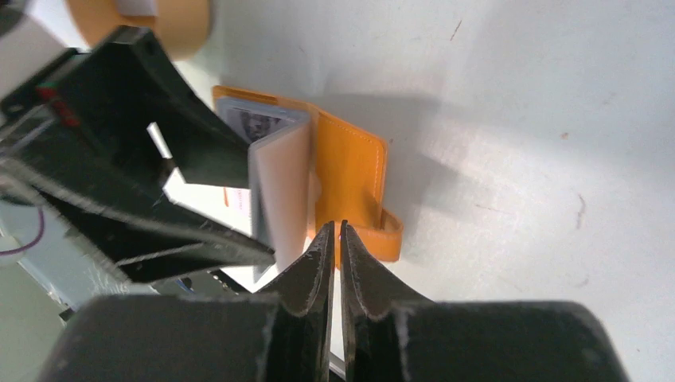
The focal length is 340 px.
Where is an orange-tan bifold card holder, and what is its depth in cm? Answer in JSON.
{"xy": [317, 159], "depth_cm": 21.9}
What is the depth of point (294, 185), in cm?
21.5
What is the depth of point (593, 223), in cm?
16.3
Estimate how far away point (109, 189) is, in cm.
14.5
